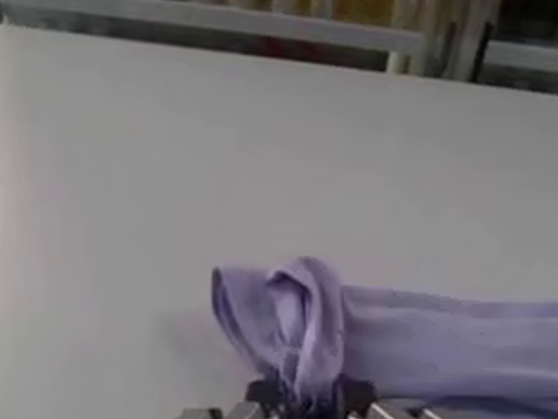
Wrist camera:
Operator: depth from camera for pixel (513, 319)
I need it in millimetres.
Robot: 287 millimetres
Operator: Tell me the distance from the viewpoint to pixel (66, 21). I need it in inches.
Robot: 50 inches
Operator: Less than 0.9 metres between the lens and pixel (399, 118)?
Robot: Yes
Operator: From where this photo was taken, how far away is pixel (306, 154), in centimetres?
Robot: 43 centimetres
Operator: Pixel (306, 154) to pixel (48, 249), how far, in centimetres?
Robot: 20 centimetres
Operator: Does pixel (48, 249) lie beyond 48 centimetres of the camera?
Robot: No
